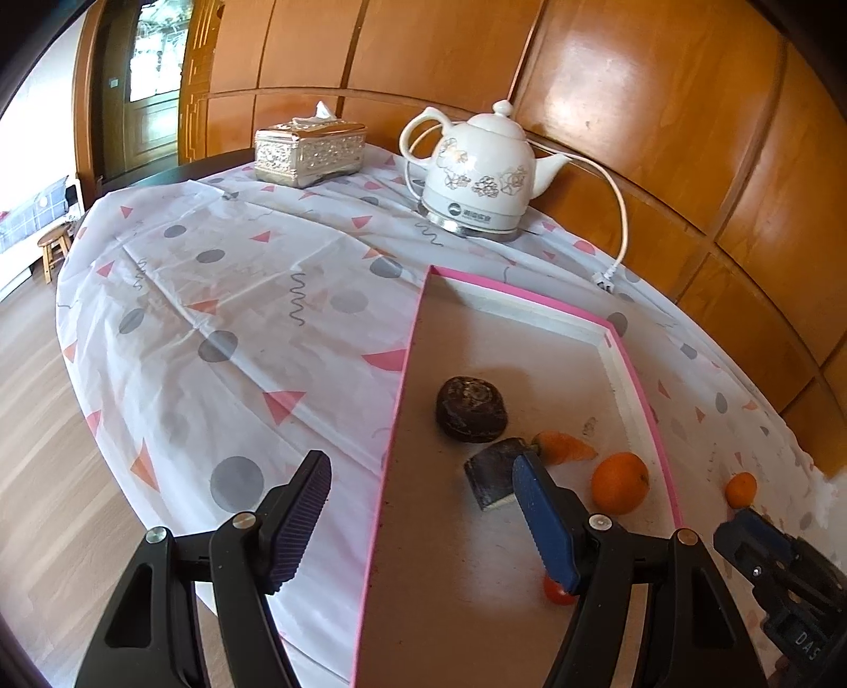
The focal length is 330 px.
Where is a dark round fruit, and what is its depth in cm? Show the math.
Pixel: (469, 405)
Endpoints: (435, 409), (505, 409)
Size in pixels = 505 − 435 = 70 px
Actual size ≈ 4.0 cm
Depth = focal length × actual size / size in pixels = 330 × 4.0 / 70 = 18.9 cm
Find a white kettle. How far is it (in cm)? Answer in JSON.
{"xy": [483, 170], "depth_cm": 33.5}
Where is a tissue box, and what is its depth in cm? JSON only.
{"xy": [298, 154], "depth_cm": 37.5}
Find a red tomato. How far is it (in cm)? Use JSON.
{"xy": [551, 591], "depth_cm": 12.0}
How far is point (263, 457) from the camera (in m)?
0.15
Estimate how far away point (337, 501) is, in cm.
14.6
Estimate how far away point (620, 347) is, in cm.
25.4
